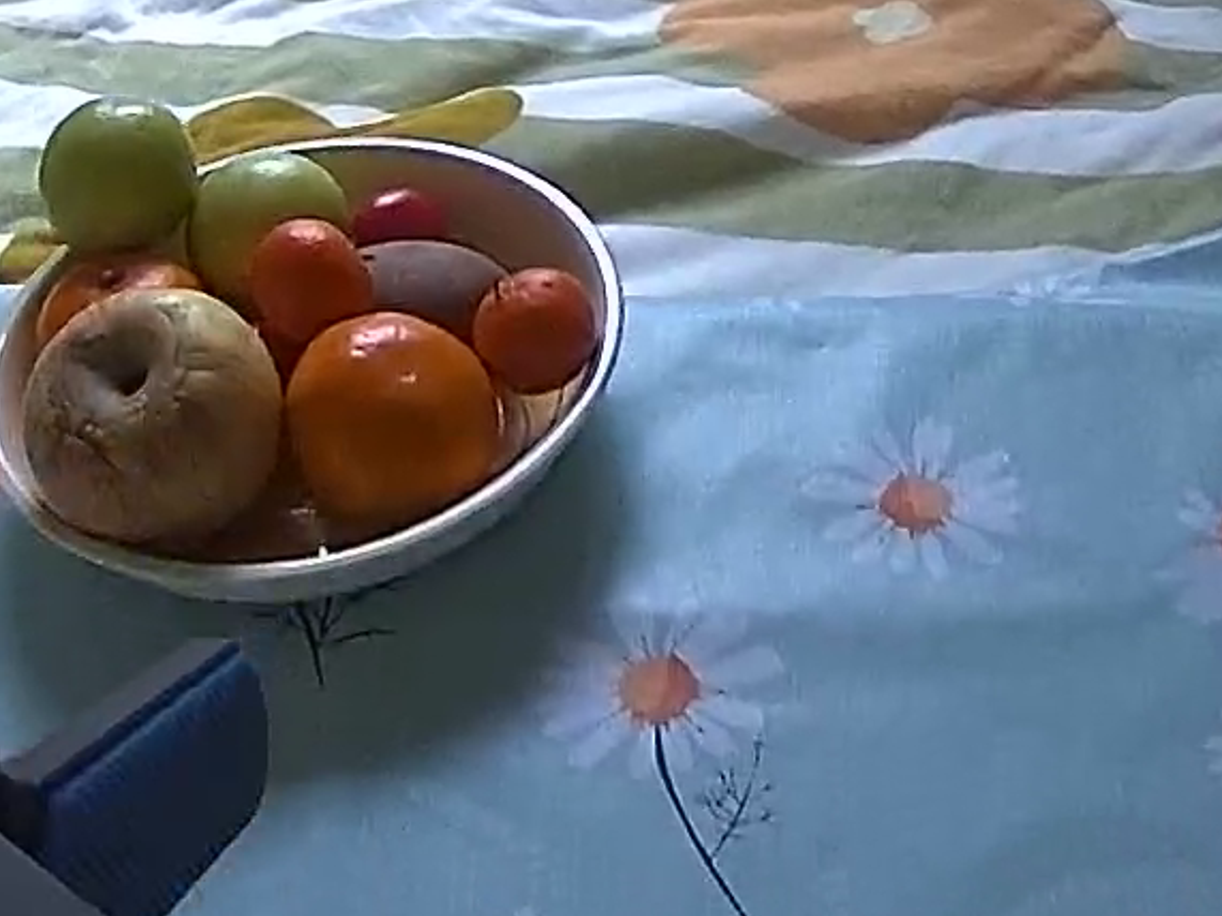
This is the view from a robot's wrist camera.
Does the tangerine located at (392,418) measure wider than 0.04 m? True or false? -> True
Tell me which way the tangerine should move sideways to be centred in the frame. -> Right
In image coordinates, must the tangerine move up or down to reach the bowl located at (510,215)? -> Up
